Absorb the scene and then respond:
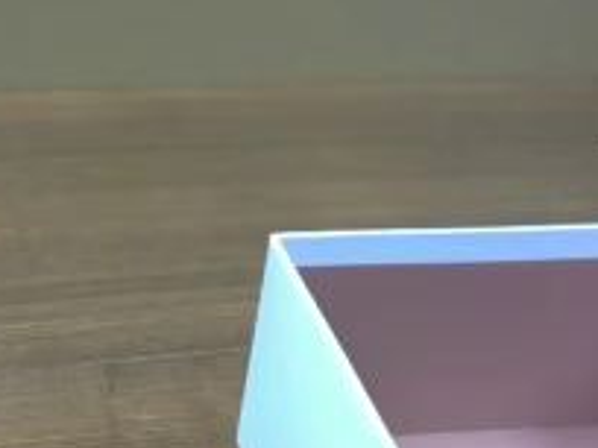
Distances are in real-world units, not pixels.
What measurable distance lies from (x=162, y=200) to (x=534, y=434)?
21.3 centimetres

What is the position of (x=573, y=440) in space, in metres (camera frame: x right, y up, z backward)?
(0.097, -0.080, -0.393)

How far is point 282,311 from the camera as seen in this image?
0.986ft

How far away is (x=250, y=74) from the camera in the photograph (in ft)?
2.18

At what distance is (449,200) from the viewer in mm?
551

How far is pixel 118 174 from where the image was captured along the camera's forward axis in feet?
1.71

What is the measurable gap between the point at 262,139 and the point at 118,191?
0.11 metres

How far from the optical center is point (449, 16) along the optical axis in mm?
694

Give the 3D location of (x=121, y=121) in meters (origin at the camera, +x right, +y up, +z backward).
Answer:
(-0.109, 0.063, -0.578)

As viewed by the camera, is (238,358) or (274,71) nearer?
(238,358)

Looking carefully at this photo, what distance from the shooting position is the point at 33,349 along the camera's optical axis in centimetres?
38.0

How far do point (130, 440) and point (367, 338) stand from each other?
0.306 ft

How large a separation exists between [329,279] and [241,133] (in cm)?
28.8

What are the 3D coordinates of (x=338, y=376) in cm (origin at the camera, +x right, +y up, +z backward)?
(0.9, -4.0, -26.3)

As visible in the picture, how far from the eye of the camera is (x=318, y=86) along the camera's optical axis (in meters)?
0.67

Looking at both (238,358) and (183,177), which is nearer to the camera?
(238,358)

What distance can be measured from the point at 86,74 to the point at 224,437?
1.096 ft

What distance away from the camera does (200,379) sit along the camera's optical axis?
38.4cm

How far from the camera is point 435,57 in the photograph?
0.71 metres

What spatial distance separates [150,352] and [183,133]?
0.21 meters

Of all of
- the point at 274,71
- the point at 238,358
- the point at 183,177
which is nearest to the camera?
the point at 238,358

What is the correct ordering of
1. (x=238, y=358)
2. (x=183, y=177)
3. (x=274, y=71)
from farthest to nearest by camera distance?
1. (x=274, y=71)
2. (x=183, y=177)
3. (x=238, y=358)
